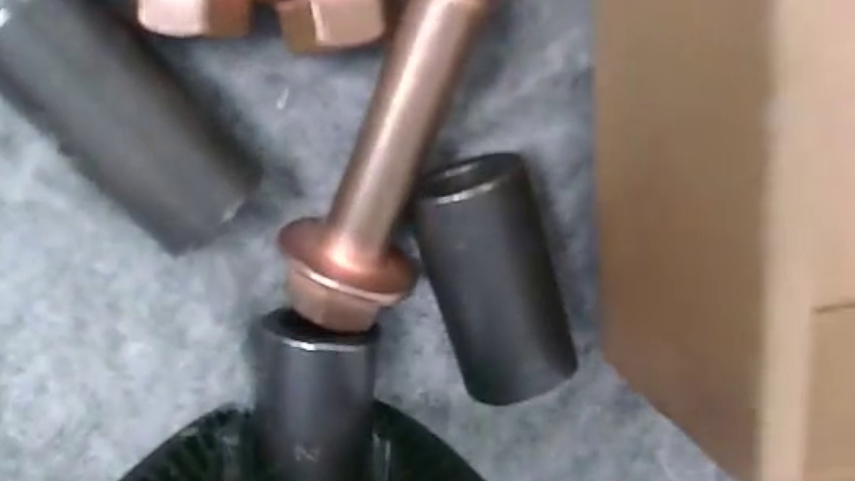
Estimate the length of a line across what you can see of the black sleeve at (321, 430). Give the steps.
Actual size ≈ 1.8 cm
Opposite edges: (254, 426), (370, 433)
Size in pixels = √((370 − 254)² + (433 − 426)²) = 116 px
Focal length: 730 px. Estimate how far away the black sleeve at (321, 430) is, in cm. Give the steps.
Depth = focal length × actual size / size in pixels = 730 × 1.8 / 116 = 11.3 cm
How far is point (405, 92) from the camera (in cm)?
9.3
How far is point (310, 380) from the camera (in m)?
0.103
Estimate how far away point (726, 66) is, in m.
0.077
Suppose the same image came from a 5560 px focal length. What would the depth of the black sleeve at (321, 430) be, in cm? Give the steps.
Depth = focal length × actual size / size in pixels = 5560 × 1.8 / 116 = 86.3 cm
